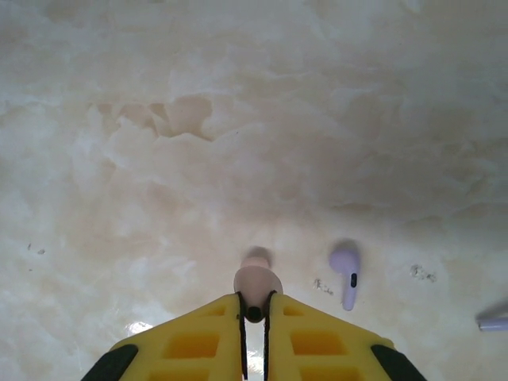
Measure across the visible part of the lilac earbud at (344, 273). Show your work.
True size ~ 3.2 cm
Opposite edges: (344, 248), (344, 309)
Size in the image = 309 - 248 = 61 px
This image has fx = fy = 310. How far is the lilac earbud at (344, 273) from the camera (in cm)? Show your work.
Distance = focal length * true size / size in the image = 310 * 3.2 / 61 = 16.3 cm
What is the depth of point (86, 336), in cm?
19.5
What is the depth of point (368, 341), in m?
0.064
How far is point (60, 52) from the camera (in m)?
0.205
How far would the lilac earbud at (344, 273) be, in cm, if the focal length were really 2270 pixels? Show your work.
Distance = focal length * true size / size in the image = 2270 * 3.2 / 61 = 119.1 cm
